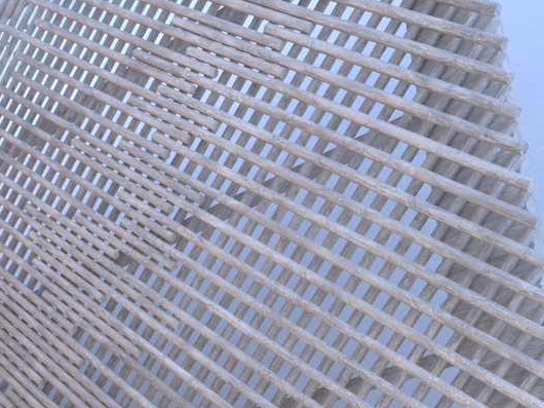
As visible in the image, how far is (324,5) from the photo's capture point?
3.21 m

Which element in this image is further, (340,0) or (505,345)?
(340,0)

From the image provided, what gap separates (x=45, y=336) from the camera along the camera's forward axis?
3.20 metres

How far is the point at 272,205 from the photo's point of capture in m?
4.44

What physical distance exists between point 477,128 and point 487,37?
0.27 meters

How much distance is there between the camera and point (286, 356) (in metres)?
2.58

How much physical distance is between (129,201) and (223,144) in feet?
1.38

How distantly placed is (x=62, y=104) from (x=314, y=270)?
151 cm

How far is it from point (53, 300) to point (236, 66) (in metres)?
1.05

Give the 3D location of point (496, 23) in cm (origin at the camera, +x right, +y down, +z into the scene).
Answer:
(63, -47, 280)

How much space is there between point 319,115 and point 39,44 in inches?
59.9

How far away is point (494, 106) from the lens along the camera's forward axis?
260 centimetres

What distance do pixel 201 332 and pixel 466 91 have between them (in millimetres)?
1030

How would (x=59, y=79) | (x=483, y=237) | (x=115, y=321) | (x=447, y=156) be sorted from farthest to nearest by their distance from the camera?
(x=59, y=79) > (x=115, y=321) > (x=447, y=156) > (x=483, y=237)

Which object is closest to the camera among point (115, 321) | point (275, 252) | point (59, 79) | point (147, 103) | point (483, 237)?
point (483, 237)

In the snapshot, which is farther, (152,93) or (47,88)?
(47,88)

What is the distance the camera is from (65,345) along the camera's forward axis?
312 cm

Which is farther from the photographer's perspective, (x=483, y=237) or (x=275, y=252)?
(x=275, y=252)

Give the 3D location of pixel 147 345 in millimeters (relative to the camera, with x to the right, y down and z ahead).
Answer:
(-422, 463, 2900)

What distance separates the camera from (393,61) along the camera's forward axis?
116 inches

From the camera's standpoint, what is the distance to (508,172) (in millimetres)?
2479

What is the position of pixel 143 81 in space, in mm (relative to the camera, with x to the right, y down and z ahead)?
(-504, -446, 3570)

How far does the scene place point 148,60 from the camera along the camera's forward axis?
3496 millimetres
